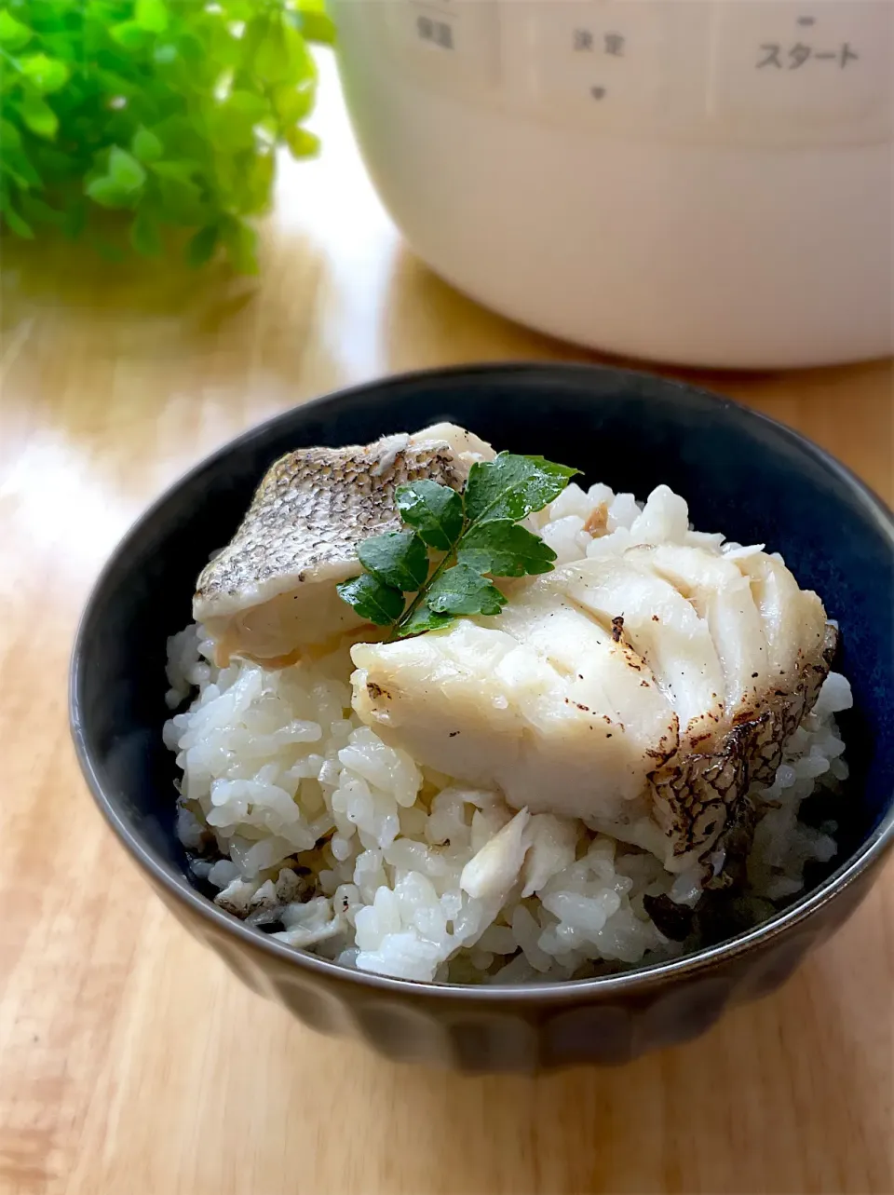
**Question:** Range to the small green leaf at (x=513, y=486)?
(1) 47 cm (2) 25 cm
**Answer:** (2)

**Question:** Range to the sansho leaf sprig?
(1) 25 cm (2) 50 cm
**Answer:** (1)

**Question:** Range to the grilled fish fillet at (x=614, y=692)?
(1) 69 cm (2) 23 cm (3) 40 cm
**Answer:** (2)

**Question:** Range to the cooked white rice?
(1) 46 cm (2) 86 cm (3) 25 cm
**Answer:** (3)

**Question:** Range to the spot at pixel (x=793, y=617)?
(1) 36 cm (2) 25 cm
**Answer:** (2)

